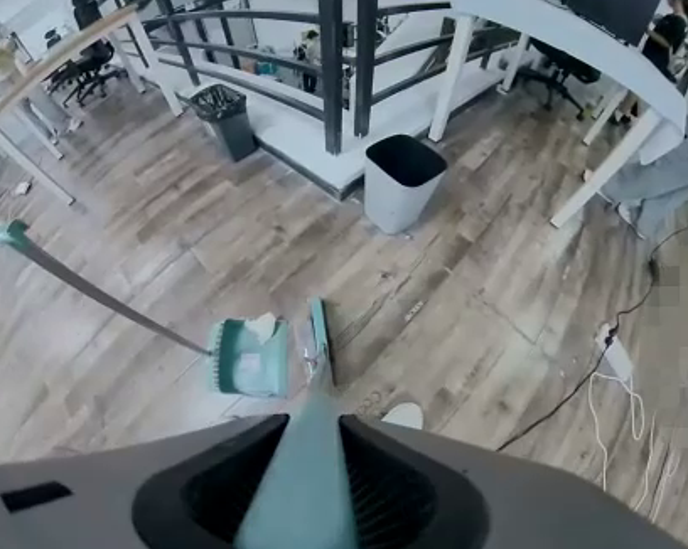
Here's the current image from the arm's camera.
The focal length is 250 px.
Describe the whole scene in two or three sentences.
This is an office with a wood-look floor, white-legged desks, office chairs and a dark railing. Two waste bins stand near the railing, and a teal dustpan with some litter in it is on the floor in front of the gripper. Cables and a white power strip lie on the floor to the right.
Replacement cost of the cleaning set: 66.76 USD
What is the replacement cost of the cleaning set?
66.76 USD
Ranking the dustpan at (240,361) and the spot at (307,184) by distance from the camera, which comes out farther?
spot at (307,184)
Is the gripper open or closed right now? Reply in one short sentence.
The gripper is closed around a teal handle.
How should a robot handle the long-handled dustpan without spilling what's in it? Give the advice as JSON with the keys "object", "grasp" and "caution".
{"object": "dustpan", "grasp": "hold it by the long handle", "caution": "keep the pan level and move it slowly so the litter stays inside"}
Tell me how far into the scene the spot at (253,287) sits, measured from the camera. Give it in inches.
33.6
